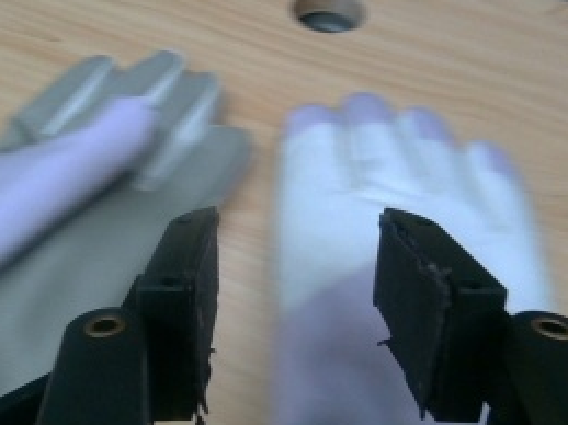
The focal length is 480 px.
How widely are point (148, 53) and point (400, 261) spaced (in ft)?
0.815

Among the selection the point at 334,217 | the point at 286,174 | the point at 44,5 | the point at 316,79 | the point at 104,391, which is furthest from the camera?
the point at 44,5

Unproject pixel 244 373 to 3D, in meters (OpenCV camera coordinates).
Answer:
(-0.016, 0.063, 0.184)

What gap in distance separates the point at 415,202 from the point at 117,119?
0.119 m

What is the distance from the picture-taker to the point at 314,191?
193 millimetres

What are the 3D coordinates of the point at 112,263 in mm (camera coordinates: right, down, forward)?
(-66, 20, 180)

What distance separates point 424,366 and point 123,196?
15.3 centimetres

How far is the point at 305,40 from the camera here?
304mm

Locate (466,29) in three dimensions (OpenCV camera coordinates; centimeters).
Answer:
(11.7, -11.8, 31.9)

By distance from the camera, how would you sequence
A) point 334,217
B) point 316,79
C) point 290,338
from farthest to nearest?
1. point 316,79
2. point 334,217
3. point 290,338

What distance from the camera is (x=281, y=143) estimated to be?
231mm

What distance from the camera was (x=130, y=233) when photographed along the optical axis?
0.621 feet

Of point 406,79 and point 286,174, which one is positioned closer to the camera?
point 286,174

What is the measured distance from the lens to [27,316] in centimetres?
16.1

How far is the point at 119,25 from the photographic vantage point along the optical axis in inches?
11.90

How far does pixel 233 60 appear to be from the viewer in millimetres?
290

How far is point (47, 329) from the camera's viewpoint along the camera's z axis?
0.525 feet

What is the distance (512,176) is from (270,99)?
13.1 centimetres

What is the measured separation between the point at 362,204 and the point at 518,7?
240 millimetres

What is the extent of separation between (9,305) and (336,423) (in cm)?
11.9

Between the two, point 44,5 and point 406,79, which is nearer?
point 406,79

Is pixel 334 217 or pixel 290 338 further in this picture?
pixel 334 217

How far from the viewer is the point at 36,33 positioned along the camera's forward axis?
0.293m
